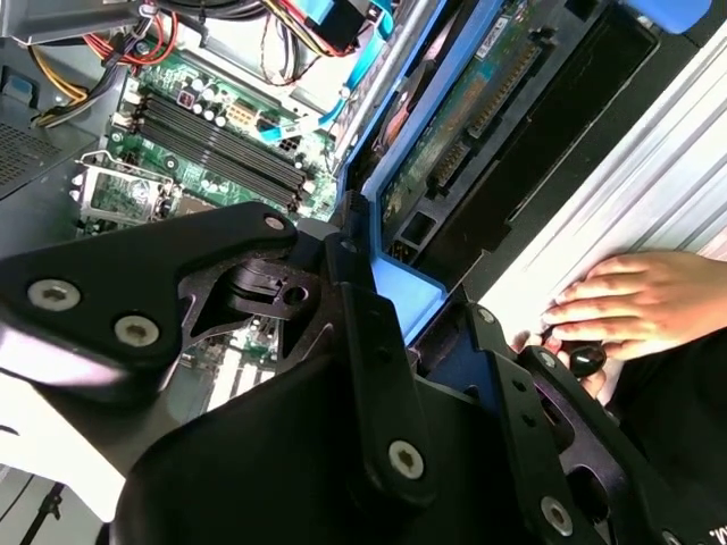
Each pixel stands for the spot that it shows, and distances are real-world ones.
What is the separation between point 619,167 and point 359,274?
36.9 cm

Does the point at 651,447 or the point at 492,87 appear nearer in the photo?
the point at 492,87

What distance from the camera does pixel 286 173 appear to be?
1.190 feet

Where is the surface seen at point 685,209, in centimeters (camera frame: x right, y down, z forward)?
(29.8, -5.6, 41.0)

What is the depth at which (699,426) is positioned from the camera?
63.5 centimetres

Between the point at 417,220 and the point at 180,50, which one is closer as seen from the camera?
the point at 417,220

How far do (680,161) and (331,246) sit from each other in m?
0.40

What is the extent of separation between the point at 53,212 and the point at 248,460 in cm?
36.1

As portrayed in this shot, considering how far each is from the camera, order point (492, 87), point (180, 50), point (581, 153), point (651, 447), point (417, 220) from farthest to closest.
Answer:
point (651, 447) > point (180, 50) > point (581, 153) > point (417, 220) > point (492, 87)

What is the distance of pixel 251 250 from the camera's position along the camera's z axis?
0.10 m

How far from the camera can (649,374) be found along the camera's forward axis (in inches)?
29.46

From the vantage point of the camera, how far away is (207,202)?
1.250 ft

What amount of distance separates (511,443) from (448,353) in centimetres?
4.5

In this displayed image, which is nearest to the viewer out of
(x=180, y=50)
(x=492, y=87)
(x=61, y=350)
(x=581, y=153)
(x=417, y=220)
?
(x=61, y=350)

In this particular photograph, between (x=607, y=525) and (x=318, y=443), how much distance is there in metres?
0.06

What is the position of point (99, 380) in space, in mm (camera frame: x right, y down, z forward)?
(-37, 15, 62)

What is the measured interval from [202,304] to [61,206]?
325 millimetres

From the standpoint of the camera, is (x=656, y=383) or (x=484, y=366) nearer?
(x=484, y=366)

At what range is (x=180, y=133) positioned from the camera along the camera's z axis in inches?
13.55

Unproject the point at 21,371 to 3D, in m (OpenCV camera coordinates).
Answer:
(-0.047, 0.014, 0.061)

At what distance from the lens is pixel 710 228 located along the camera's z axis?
42.1 cm

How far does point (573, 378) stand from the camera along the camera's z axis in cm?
11.6

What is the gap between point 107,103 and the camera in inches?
13.55
